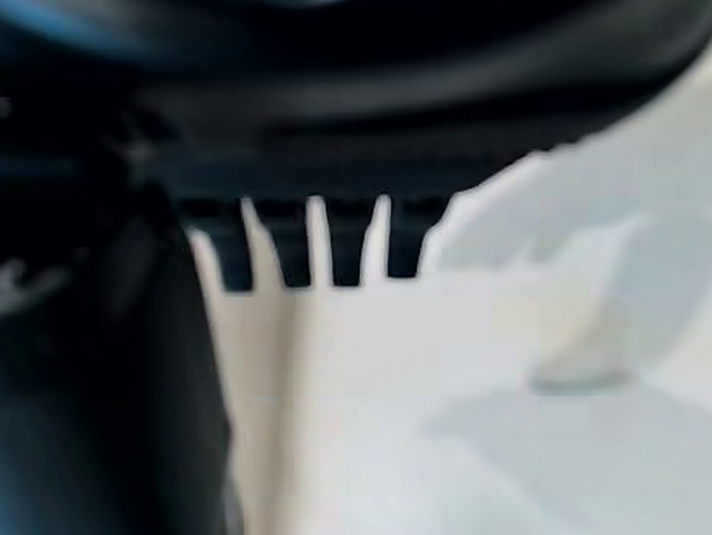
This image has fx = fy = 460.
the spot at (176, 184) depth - 3 in
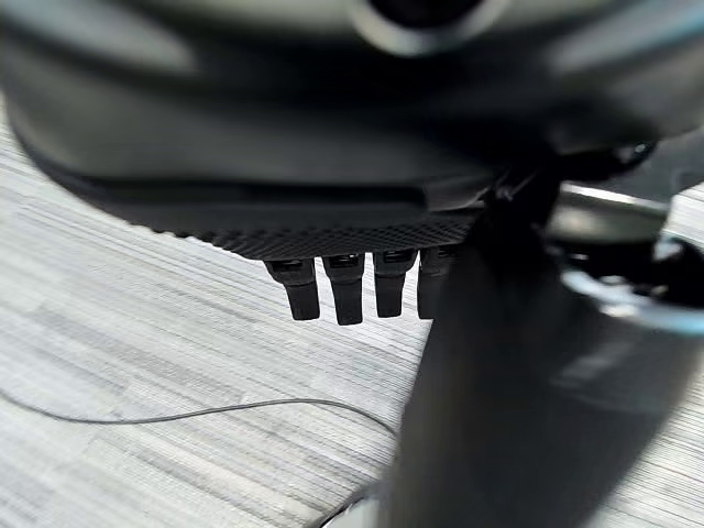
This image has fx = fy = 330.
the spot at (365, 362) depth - 27 in
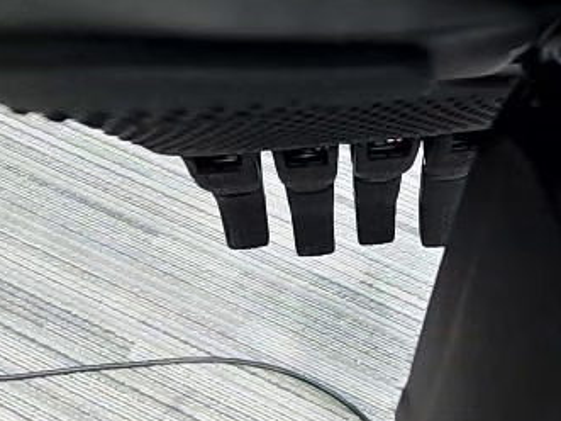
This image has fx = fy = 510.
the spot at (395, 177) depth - 6 in
